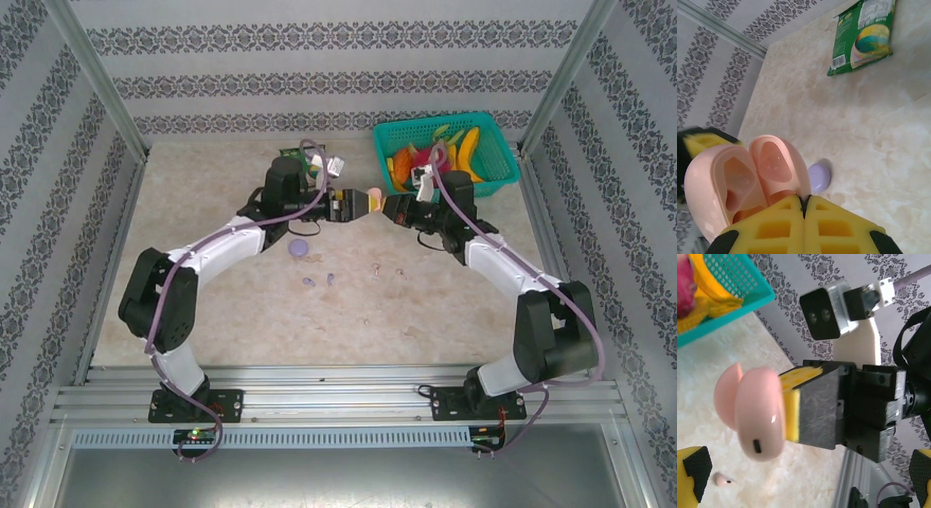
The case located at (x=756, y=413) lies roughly 3.1 centimetres from the fingertips.
